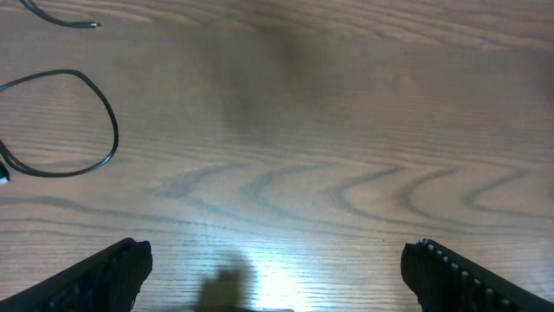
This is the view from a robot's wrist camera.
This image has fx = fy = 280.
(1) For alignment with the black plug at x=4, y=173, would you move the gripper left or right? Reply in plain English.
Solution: With the gripper as reference, the black plug at x=4, y=173 sits to the left.
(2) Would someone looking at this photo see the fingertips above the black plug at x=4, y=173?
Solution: No.
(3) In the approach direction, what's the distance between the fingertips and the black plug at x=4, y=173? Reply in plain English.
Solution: For the fingertips to be even with the black plug at x=4, y=173, the arm must advance 0.216 m.
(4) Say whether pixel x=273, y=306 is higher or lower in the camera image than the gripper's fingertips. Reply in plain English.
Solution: In the camera image, pixel x=273, y=306 appears lower than the gripper's fingertips.
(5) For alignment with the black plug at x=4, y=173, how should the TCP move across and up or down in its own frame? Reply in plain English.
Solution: In gripper coordinates, pointing the fingers straight at the black plug at x=4, y=173 calls for a shift of 0.325 m left and 0.092 m down.
